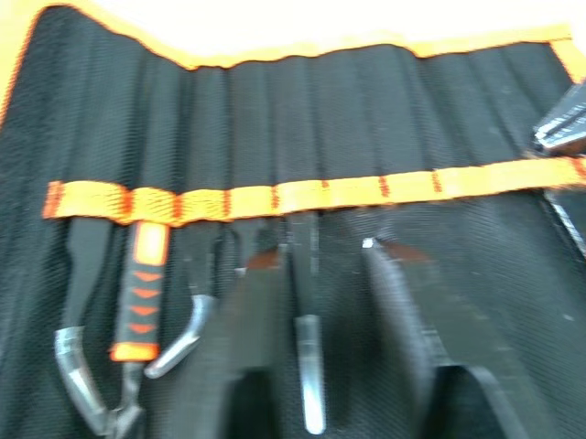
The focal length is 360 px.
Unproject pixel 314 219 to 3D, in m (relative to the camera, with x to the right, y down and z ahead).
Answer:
(0.007, 0.000, 0.103)

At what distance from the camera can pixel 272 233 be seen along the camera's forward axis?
10.6cm

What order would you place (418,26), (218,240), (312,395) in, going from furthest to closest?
(418,26) → (218,240) → (312,395)

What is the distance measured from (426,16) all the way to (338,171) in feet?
0.263

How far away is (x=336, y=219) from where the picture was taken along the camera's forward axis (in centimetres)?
10.3

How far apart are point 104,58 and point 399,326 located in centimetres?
12.3

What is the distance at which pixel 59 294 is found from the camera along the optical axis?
0.089 metres

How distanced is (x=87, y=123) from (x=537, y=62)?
0.514 ft

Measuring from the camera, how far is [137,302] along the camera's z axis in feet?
0.304

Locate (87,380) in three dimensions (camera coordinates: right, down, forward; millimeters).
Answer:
(-48, 38, 84)

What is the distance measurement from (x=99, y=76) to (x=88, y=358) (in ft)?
0.286

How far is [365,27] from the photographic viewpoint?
0.139 m

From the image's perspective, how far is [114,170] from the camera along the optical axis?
104mm

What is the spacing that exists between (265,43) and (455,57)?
72 mm

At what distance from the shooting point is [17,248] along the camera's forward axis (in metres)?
0.090

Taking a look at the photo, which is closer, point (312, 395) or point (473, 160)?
point (312, 395)

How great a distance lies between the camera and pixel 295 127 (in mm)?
123

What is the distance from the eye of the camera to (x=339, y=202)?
0.343 ft

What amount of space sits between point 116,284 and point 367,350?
67 mm

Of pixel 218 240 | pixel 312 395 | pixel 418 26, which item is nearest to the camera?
pixel 312 395

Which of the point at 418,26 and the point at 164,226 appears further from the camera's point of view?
the point at 418,26

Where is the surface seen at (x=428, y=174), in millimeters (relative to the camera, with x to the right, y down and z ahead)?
(39, -13, 103)

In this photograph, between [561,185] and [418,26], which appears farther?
[418,26]
